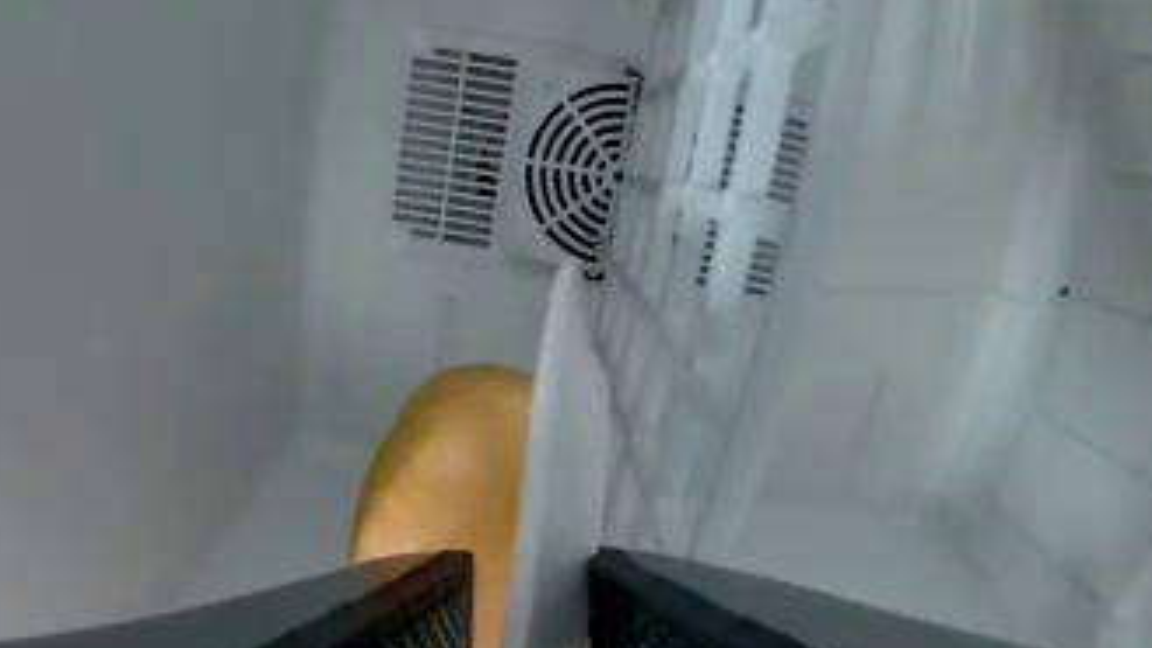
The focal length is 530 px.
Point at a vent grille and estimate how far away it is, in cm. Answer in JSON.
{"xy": [456, 92], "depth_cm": 22.3}
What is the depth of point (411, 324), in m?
0.252
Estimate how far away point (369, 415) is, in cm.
26.5
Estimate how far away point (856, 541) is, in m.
0.254
